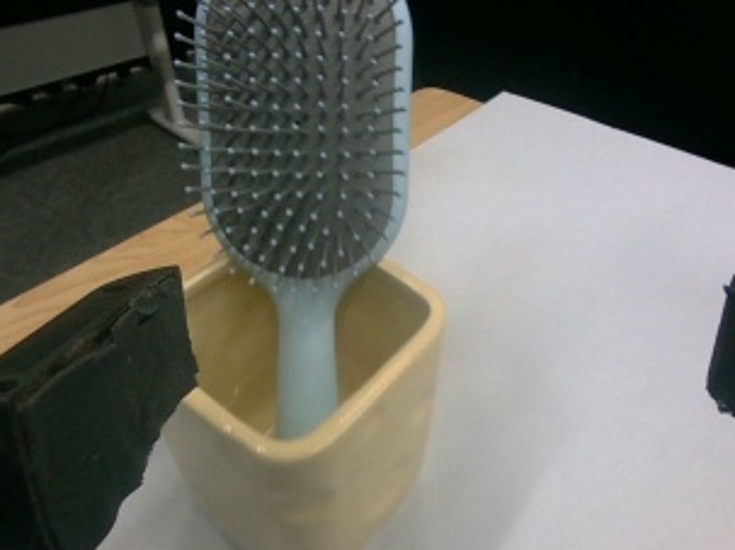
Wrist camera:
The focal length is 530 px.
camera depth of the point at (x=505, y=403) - 27.8 centimetres
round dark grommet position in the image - not visible
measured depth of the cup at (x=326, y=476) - 14.8 centimetres
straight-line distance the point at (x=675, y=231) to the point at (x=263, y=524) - 36.5 centimetres
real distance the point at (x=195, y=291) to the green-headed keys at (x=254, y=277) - not found
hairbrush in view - yes
